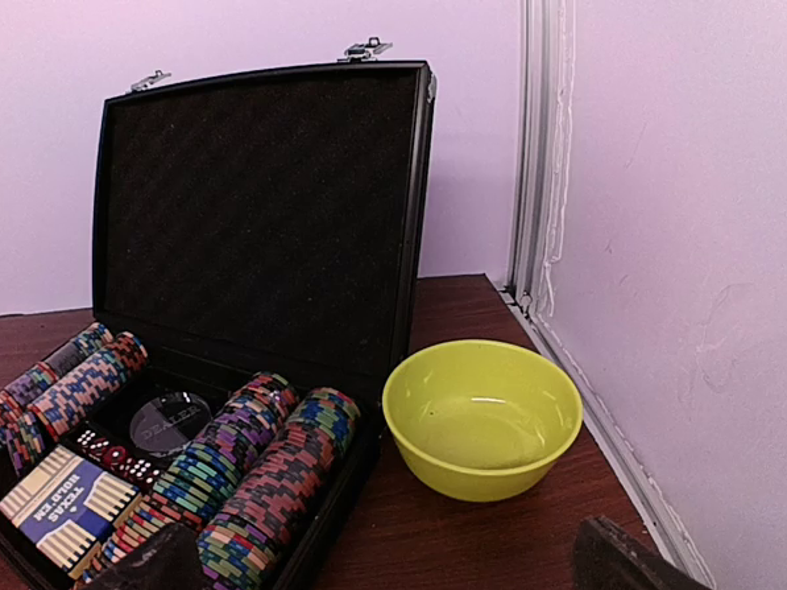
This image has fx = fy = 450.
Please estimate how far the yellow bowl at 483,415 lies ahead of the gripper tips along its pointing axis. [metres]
0.168 m
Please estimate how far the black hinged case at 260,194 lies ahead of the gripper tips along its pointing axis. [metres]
0.237 m
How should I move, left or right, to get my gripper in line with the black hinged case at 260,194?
left
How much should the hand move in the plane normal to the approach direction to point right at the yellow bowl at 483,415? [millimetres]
66 mm to the right and 84 mm down
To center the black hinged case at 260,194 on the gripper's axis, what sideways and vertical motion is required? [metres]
0.083 m to the left and 0.046 m up
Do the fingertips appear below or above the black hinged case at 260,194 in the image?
below
